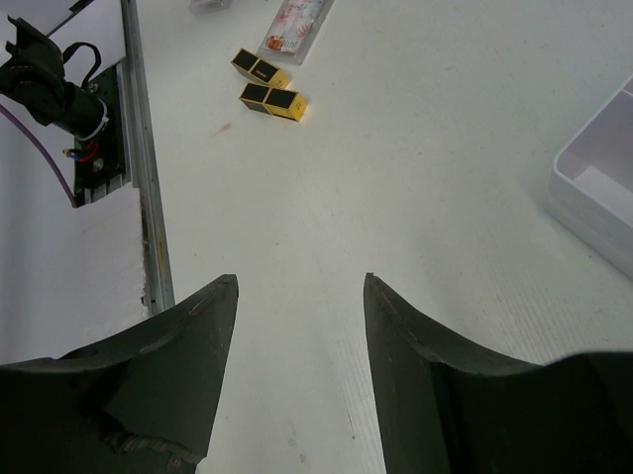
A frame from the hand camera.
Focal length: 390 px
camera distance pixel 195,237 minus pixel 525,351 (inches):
6.3
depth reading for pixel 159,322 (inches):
3.8
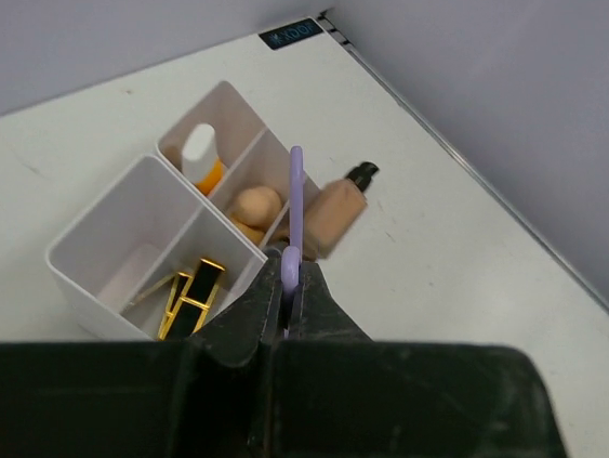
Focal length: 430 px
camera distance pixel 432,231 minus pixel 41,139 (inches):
4.6
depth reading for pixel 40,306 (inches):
13.4
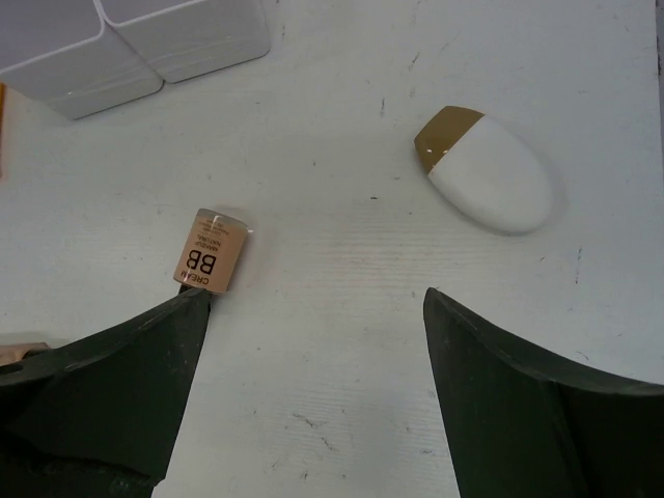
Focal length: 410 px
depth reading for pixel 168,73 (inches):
12.2
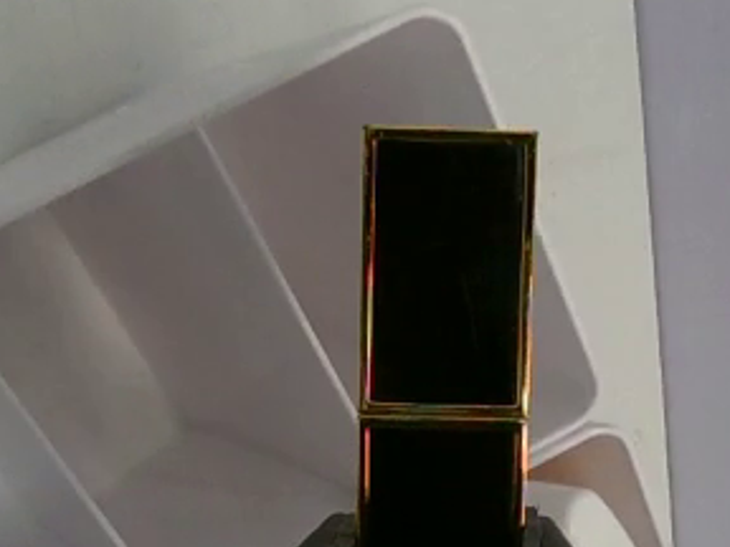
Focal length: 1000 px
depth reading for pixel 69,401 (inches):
11.4
